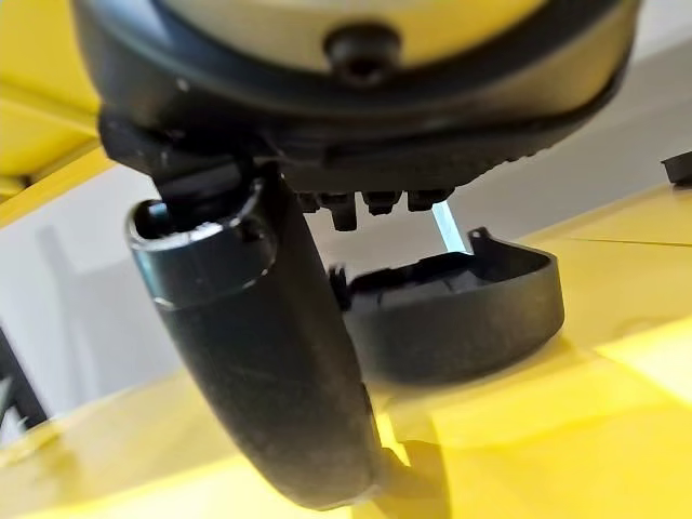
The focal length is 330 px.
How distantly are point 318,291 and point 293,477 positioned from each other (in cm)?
4.7

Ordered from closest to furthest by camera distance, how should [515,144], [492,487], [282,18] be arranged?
[282,18], [515,144], [492,487]

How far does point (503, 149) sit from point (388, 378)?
114mm

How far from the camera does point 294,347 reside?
0.218 ft

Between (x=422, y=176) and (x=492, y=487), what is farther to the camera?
(x=492, y=487)

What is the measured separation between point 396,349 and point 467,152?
10.0 cm

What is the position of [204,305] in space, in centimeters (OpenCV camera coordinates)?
(-2.5, 0.6, 5.9)

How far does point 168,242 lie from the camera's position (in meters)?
0.06

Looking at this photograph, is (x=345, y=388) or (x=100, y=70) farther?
(x=345, y=388)

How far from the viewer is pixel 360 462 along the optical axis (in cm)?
8.5

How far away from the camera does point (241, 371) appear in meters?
0.06

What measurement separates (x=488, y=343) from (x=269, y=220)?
0.12m

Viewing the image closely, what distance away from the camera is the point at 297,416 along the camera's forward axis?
7.1cm

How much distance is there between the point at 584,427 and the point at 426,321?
7.2 cm

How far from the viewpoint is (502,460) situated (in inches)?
4.99

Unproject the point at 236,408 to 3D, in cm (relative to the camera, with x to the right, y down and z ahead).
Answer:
(-2.2, 2.8, 6.7)

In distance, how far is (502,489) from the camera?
11.9 cm

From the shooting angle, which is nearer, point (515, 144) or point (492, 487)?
point (515, 144)

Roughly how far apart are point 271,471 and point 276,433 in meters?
0.01

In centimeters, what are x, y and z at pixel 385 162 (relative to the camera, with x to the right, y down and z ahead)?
(0.8, -2.1, 6.3)

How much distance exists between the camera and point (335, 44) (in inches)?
1.63

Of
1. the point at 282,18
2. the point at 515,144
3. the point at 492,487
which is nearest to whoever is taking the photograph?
the point at 282,18

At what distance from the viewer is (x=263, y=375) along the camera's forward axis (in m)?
0.07
